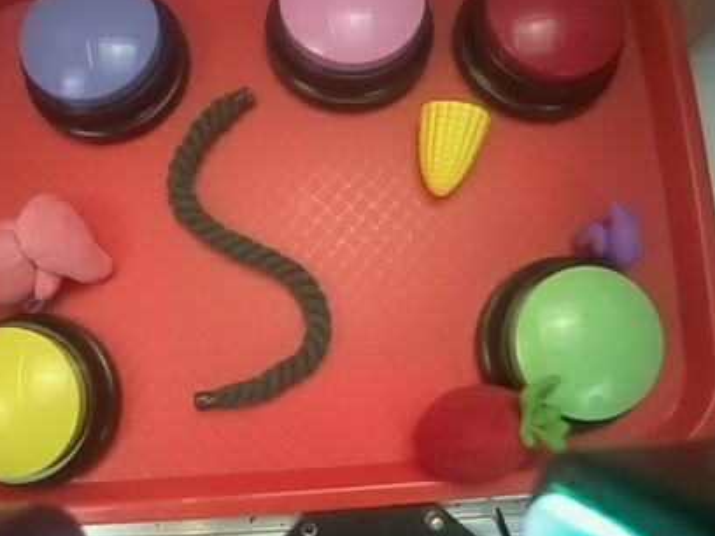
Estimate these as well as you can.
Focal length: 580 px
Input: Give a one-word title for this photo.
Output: Buttons
Input: Can you tell how far the red button seen at (552, 11) is from the camera? Answer in a sentence.
Output: The estimated depth of the red button seen at (552, 11) from the camera is 28.9 cm.
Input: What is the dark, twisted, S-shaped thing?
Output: It is a short piece of rope.
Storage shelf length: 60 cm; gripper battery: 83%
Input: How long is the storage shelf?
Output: 60 cm
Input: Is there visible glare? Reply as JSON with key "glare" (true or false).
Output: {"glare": true}
